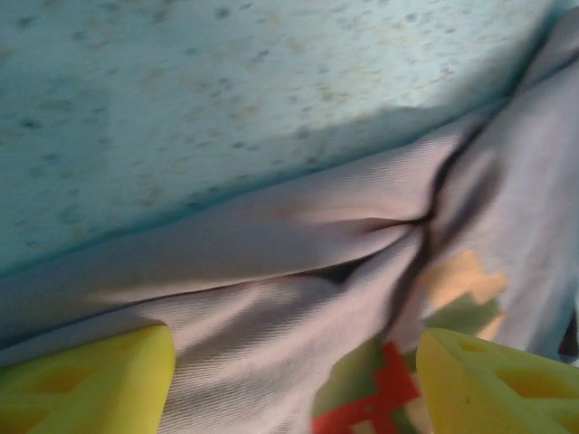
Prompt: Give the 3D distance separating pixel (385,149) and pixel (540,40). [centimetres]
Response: 12.5

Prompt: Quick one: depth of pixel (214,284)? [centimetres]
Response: 9.6

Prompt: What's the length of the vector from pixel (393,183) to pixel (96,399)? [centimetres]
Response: 10.5

